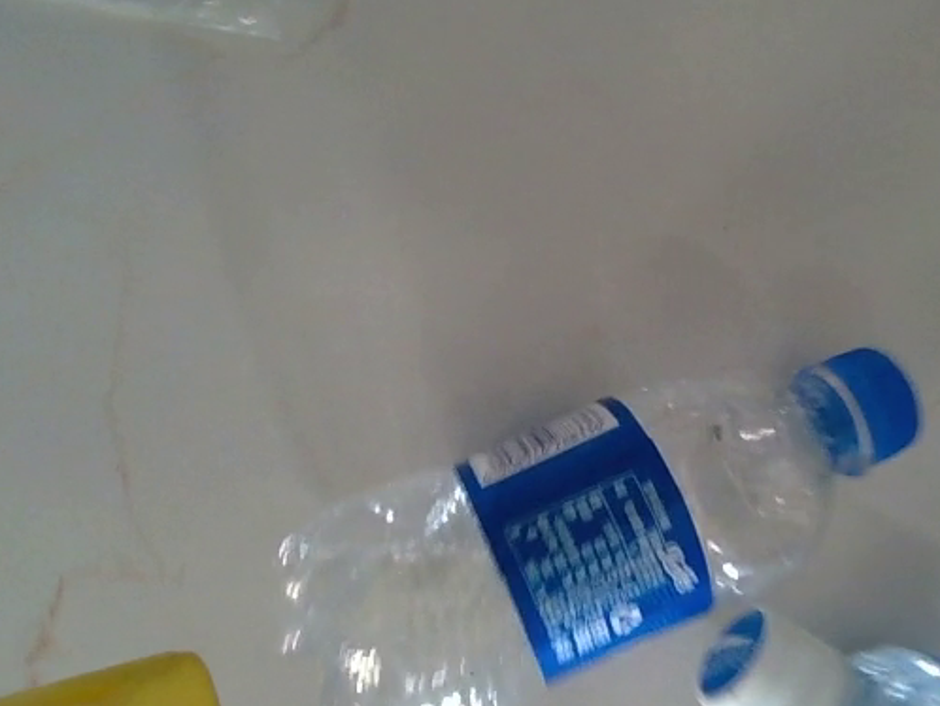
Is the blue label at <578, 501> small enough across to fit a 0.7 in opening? no
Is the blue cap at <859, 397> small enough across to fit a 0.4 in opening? no
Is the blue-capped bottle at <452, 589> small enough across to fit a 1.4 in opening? no
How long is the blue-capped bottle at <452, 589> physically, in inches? 5.9 in
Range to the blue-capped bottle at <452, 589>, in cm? 14.9 cm
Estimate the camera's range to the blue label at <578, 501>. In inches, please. 6.0 in
